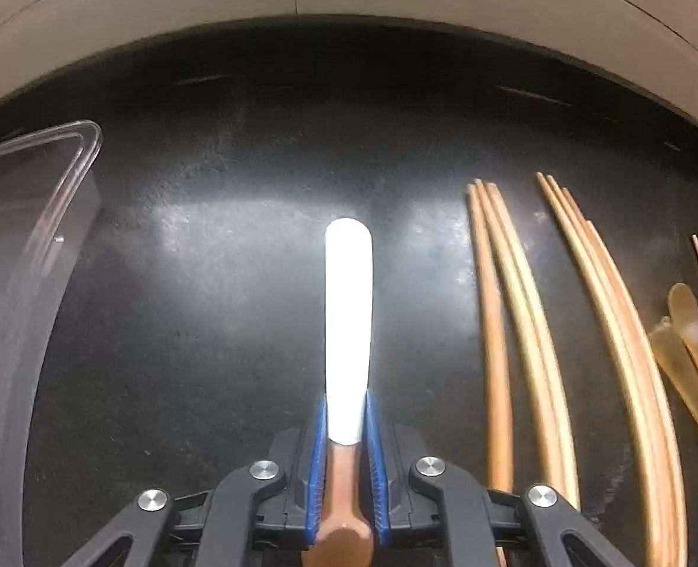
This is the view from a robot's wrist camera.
depth from camera for the white-and-brown spatula at (348, 334) about 12.3 centimetres
Depth difference? pixel (547, 155) vs. pixel (593, 485). about 10.0 centimetres
Give me the depth of the dark counter at (223, 293). about 15.6 centimetres
need distance pixel (593, 485) to the dark counter at (223, 293) about 19.6 centimetres
